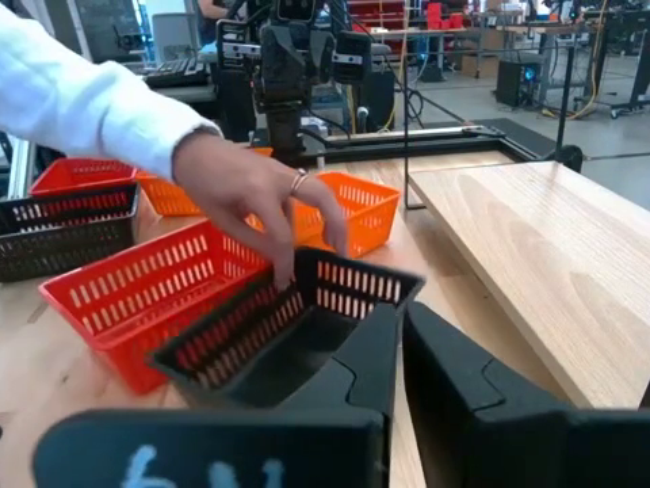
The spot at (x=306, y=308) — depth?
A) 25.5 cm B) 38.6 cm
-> B) 38.6 cm
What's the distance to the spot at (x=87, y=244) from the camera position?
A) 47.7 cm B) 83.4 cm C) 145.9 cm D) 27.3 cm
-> A) 47.7 cm
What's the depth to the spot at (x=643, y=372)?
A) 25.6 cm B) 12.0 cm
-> A) 25.6 cm
